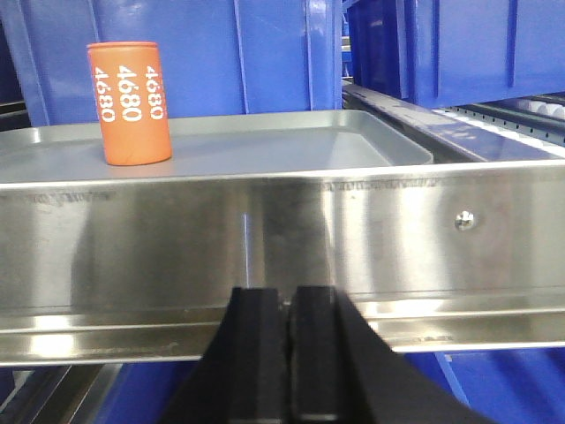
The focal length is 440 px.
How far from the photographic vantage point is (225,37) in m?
0.431

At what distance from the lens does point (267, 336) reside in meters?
0.089

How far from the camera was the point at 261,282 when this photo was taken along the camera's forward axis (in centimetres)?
21.3

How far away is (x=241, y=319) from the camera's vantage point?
0.318 feet

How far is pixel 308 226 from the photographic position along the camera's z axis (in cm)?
19.9

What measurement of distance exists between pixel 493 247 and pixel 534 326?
0.049 meters

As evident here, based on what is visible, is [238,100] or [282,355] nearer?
[282,355]

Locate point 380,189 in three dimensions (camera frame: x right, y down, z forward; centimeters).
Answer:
(4.2, -0.3, 18.7)

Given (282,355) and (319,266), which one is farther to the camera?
(319,266)

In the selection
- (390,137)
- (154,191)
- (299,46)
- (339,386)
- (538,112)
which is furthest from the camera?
(538,112)

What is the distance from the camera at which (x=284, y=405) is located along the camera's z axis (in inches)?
2.75

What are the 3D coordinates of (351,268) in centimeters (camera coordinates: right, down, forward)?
(3.2, 3.3, 20.4)

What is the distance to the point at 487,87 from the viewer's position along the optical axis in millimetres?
601

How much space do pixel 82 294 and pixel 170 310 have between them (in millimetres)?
42

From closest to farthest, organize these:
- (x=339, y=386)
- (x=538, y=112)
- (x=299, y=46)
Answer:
(x=339, y=386) < (x=299, y=46) < (x=538, y=112)

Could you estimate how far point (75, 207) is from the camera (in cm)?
19.0

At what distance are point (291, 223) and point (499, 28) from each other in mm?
521

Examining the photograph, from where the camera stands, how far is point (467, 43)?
0.579m

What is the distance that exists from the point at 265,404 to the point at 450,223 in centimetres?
15.1

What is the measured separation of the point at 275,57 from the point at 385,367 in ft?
1.315

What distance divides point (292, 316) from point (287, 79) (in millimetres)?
377

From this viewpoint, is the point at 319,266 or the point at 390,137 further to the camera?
the point at 390,137

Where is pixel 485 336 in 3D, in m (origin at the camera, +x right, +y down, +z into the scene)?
(0.098, 0.067, 0.214)
